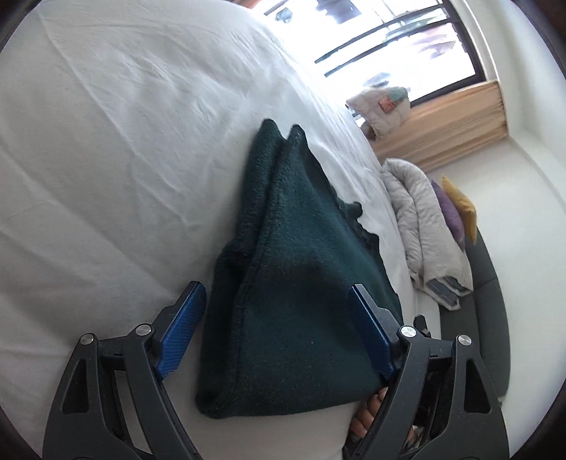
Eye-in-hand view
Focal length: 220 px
[request] camera to the spot at (123, 119) distance pls
[A] 120 mm
[B] 235 mm
[C] 460 mm
[reply] A
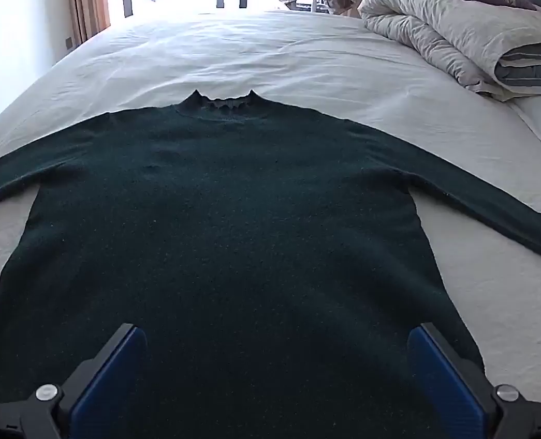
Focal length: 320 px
[request] camera to the spot at (300, 165) distance pls
[A] 212 mm
[B] 676 mm
[C] 379 mm
[reply] C
